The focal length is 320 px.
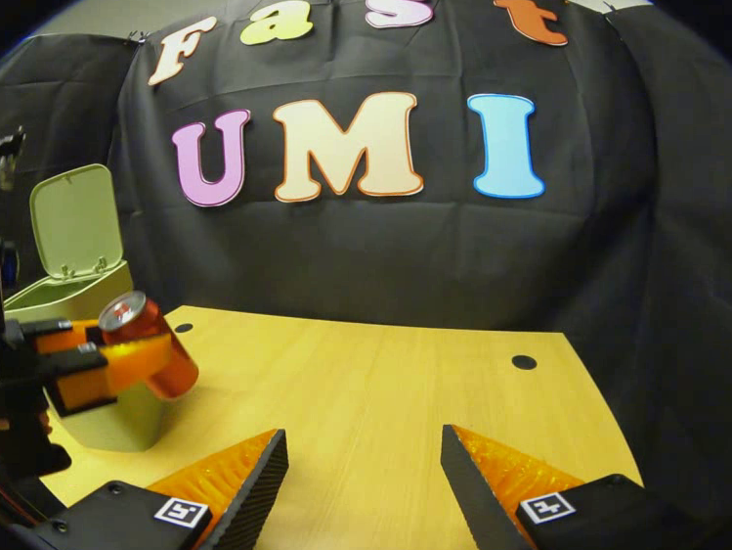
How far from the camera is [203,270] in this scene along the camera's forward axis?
875 millimetres

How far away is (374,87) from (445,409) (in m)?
0.790

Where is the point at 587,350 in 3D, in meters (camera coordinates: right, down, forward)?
(0.626, 0.212, 0.724)

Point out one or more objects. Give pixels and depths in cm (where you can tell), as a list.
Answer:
- green bin (77, 297)
- can (174, 375)
- wooden table (374, 396): 51.4 cm

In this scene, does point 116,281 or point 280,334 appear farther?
point 280,334

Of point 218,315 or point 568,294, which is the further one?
point 218,315

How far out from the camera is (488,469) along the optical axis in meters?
0.094

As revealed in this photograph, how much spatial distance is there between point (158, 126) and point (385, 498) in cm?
119.1

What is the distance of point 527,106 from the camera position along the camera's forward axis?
1.950 ft

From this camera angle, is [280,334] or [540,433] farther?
[280,334]

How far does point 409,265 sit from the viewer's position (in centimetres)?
76.0

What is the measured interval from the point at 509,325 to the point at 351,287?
41.8 centimetres

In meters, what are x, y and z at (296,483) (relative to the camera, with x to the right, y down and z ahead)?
(-0.088, 0.294, 0.317)

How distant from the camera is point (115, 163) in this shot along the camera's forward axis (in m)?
0.830

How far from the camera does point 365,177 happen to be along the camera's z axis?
72.0 cm

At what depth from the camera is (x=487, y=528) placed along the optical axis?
0.067m

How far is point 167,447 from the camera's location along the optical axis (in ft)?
1.179

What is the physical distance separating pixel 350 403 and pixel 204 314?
0.600m
